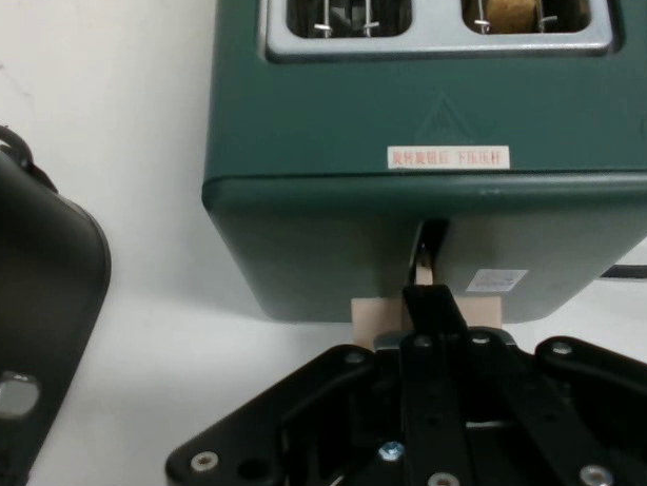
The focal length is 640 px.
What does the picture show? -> A black robot gripper reaches toward the slot in the end of a dark green toaster on a white surface.
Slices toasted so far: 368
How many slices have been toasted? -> 368 slices
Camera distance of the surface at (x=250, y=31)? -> 17.6 cm
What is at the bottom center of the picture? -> A black gripper
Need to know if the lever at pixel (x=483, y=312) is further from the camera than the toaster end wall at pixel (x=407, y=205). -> yes
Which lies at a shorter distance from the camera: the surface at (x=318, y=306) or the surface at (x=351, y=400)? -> the surface at (x=351, y=400)
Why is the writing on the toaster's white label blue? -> The writing on the label is red, not blue.
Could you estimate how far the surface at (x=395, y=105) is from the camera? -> 16.5 cm
